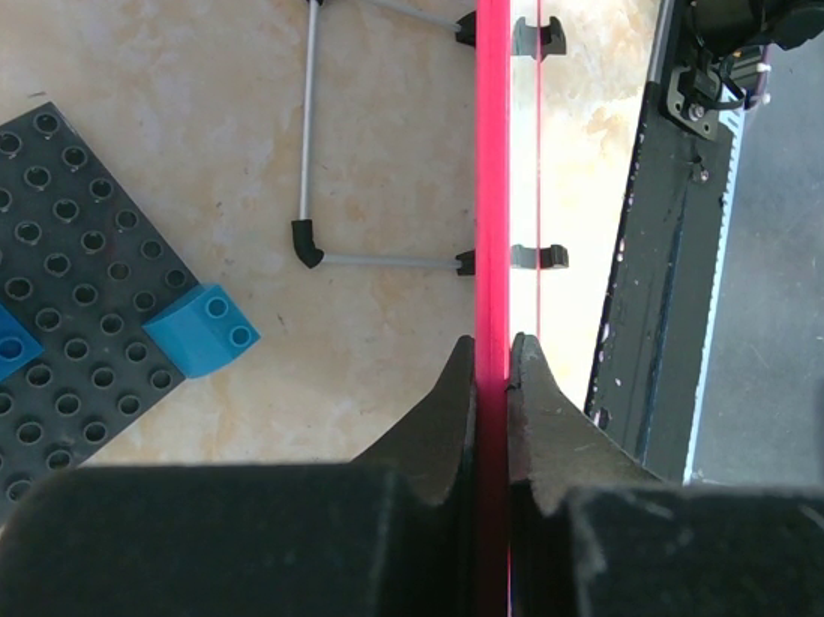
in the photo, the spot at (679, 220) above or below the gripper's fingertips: Above.
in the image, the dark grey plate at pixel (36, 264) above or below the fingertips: Above.
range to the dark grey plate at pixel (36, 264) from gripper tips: 219 millimetres.
